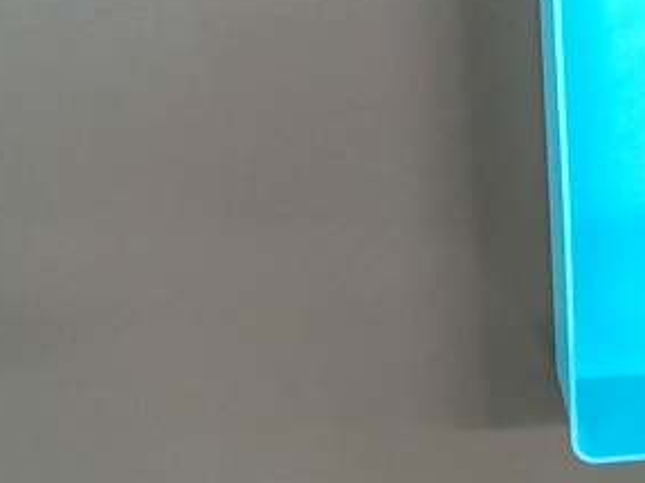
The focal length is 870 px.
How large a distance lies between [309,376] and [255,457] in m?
0.077

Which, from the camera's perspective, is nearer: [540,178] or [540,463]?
[540,178]

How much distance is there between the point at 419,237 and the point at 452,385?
11.3cm

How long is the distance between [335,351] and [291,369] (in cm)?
3.6

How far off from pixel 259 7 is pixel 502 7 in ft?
0.522

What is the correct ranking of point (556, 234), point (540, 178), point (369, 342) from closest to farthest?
point (556, 234) → point (540, 178) → point (369, 342)

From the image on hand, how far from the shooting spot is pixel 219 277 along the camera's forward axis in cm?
62.0

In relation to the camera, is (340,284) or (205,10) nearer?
(205,10)

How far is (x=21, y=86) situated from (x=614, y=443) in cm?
45.4

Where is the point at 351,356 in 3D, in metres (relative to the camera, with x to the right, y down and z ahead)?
(0.021, 0.082, 0.628)

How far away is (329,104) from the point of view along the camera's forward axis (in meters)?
0.583

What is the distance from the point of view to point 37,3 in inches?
22.85

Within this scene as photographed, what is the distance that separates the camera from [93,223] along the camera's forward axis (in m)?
0.617

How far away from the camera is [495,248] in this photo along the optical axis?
0.600 metres

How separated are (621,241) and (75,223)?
38.1 cm

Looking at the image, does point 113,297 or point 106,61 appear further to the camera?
point 113,297

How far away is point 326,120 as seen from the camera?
586 millimetres

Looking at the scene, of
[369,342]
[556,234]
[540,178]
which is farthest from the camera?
[369,342]

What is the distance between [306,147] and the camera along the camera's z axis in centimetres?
59.2

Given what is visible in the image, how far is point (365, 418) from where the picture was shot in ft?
2.099

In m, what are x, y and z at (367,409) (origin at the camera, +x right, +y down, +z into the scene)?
(0.033, 0.122, 0.638)

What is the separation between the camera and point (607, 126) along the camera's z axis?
57.3 cm

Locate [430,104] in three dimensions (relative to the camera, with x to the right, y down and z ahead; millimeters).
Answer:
(72, -92, 578)
